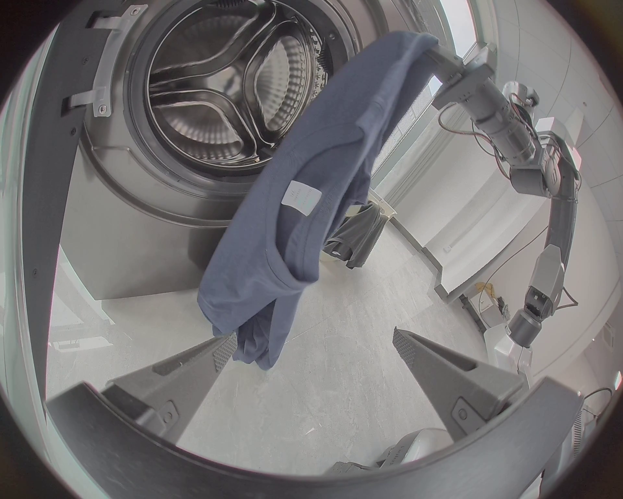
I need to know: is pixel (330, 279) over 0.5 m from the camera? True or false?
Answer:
true
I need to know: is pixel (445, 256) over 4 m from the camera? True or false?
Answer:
false
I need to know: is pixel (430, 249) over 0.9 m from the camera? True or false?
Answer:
true
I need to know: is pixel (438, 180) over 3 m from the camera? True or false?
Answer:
false
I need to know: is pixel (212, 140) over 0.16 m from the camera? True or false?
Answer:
true
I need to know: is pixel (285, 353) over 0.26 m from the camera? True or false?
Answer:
true
